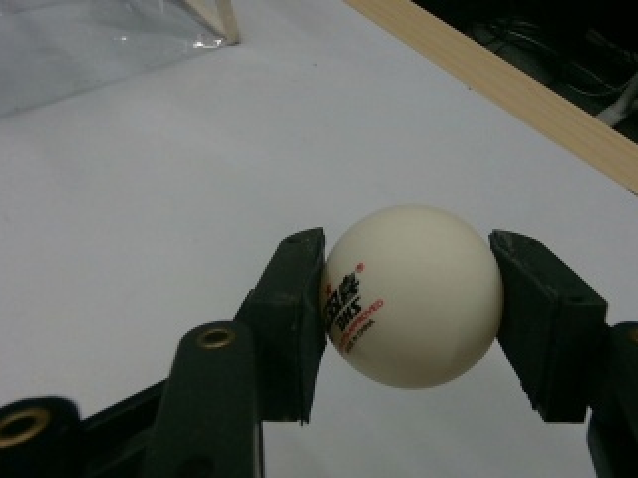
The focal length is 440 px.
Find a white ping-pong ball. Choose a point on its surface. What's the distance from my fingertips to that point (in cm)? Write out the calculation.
Where the fingertips would meet: at (406, 263), depth ≈ 11.2 cm
White ping-pong ball: at (411, 277), depth ≈ 8.0 cm
Forward = object depth − fingertip depth = 8.0 − 11.2 = -3.2 cm
Right of the fingertips ≈ -0.2 cm
Down from the fingertips ≈ 0.1 cm
Total distance = √(forward² + right² + down²) = √((-3.2)² + (-0.2)² + 0.1²) = 3.2 cm
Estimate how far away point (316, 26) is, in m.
0.357
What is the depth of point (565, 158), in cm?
30.1
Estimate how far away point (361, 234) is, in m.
0.088
